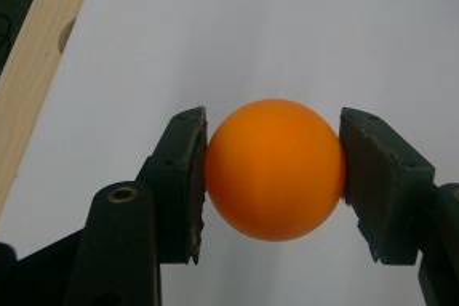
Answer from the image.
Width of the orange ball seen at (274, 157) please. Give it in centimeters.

about 3.5 cm

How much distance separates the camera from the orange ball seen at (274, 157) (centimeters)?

about 7.9 cm

